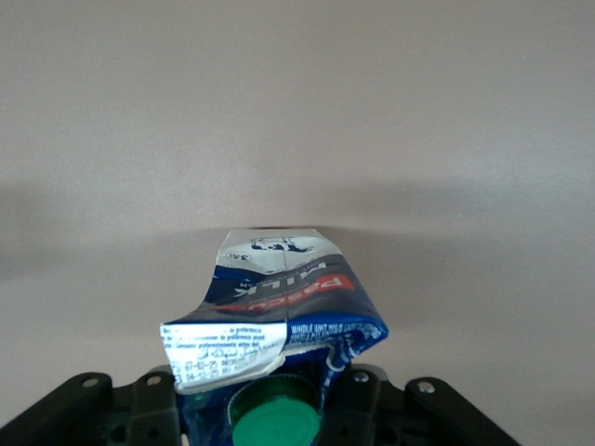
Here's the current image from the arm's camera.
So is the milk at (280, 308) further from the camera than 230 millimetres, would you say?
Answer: nope
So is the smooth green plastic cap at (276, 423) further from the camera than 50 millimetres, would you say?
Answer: yep
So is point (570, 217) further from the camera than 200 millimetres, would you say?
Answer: yep
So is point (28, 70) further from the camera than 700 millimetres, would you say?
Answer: nope
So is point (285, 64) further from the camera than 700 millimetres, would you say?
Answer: nope
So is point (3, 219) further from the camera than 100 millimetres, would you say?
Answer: yep
